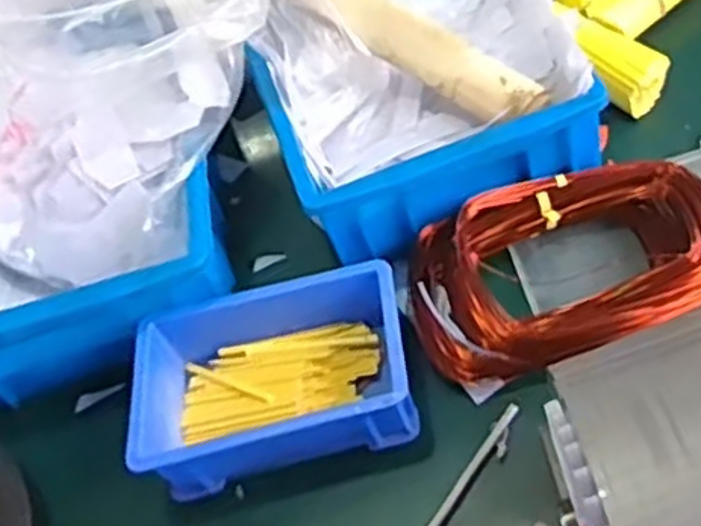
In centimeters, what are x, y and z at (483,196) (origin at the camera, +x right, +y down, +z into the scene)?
(8.4, -4.2, 56.0)

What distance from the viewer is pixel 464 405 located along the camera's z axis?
0.535 m

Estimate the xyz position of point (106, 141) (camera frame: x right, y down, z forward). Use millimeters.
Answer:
(-150, -80, 619)

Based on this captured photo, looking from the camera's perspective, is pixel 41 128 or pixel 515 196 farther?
pixel 41 128

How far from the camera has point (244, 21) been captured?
600 millimetres

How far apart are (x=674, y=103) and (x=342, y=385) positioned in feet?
1.038

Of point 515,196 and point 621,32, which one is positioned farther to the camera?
point 621,32

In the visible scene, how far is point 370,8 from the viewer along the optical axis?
24.18 inches

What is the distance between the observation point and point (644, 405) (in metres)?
0.298

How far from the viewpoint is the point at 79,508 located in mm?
554

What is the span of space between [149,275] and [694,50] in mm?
432

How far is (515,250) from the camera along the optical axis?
581 millimetres

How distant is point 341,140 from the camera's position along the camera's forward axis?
0.627m

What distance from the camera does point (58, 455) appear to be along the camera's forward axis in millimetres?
575

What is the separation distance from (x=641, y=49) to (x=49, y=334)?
423mm

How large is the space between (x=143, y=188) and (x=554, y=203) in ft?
0.848

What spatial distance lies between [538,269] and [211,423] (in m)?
0.214

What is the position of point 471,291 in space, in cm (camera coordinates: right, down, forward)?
(7.1, 1.7, 52.2)

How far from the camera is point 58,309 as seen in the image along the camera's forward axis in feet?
1.827

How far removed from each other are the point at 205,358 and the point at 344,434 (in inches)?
4.69
